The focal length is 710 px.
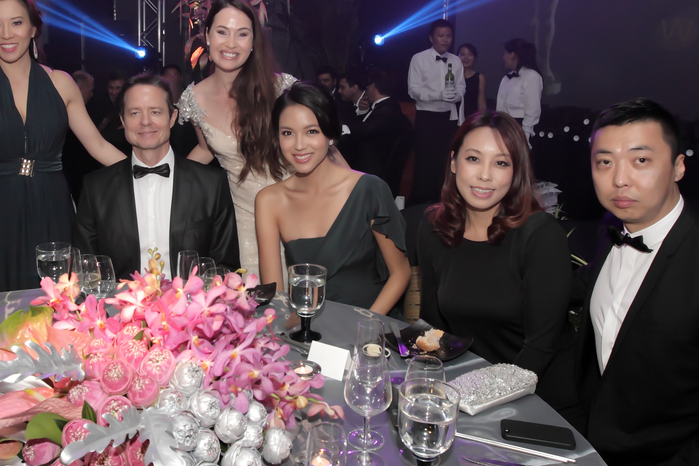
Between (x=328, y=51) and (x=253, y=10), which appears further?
(x=328, y=51)

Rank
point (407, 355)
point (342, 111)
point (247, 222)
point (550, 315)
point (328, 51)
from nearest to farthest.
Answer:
1. point (407, 355)
2. point (550, 315)
3. point (247, 222)
4. point (342, 111)
5. point (328, 51)

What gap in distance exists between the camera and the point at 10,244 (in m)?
3.11

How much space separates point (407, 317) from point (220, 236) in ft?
3.08

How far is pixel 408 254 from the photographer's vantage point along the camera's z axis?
11.2 ft

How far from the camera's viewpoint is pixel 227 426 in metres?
1.21

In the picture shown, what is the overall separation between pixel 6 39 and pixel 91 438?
8.00 feet

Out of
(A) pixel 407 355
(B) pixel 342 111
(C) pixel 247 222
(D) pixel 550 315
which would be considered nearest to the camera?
(A) pixel 407 355

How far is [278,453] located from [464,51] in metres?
7.32

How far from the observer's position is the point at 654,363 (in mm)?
2091

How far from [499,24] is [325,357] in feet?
27.5

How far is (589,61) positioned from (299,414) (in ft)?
26.9

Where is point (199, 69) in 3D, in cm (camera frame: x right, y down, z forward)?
(-157, -170, 715)

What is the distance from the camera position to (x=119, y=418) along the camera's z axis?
43.6 inches

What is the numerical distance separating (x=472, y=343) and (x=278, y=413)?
3.81ft

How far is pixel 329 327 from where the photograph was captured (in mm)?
2179

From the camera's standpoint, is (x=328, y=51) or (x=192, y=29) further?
(x=328, y=51)

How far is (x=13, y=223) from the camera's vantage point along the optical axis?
10.2 ft

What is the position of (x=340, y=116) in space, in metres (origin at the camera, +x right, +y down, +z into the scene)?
(-0.10, -0.94, 5.72)

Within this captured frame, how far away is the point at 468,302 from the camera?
2.45 m

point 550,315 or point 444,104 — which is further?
point 444,104

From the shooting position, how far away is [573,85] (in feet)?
29.4

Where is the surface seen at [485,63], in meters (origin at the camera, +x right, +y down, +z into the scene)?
(1.76, -2.29, 9.76)
